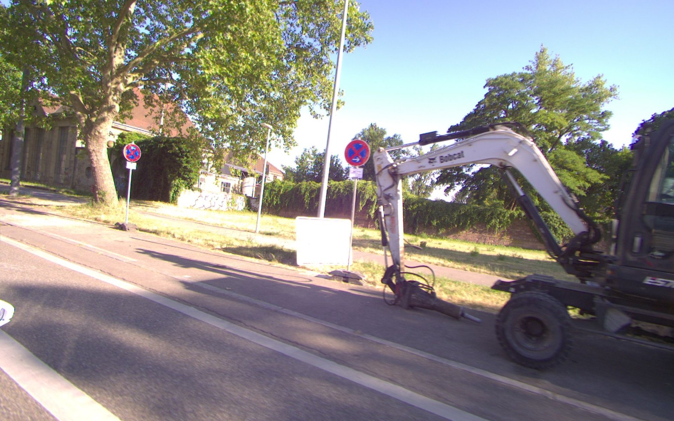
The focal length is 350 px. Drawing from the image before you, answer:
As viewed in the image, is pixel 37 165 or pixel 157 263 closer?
pixel 157 263

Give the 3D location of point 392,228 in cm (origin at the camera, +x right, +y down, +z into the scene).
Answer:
(97, 15, 627)

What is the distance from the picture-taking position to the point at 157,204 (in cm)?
2758

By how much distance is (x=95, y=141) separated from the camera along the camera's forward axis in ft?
49.7

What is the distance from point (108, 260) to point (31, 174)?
48637 mm

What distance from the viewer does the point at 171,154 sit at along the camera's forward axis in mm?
27833

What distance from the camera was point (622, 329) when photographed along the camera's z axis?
4275mm

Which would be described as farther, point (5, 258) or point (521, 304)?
point (5, 258)

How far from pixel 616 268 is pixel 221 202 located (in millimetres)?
34215

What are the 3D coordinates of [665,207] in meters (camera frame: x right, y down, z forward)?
(3.39, -0.12, 3.60)

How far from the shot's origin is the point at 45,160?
4080cm

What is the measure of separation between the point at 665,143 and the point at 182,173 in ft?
95.6

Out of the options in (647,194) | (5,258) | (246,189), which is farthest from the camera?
(246,189)

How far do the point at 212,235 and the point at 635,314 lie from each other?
36.5 feet

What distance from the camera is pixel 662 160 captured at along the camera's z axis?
365 cm

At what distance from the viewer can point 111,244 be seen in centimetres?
935

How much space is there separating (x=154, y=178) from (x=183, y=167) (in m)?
2.98

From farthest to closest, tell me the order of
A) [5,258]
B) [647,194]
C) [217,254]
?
[217,254]
[5,258]
[647,194]

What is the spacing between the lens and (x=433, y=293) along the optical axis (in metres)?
7.02

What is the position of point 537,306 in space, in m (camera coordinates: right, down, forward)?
(2.30, 0.96, 4.00)

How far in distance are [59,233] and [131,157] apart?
3.27 meters

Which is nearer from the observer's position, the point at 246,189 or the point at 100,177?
the point at 100,177

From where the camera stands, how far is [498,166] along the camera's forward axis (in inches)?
208
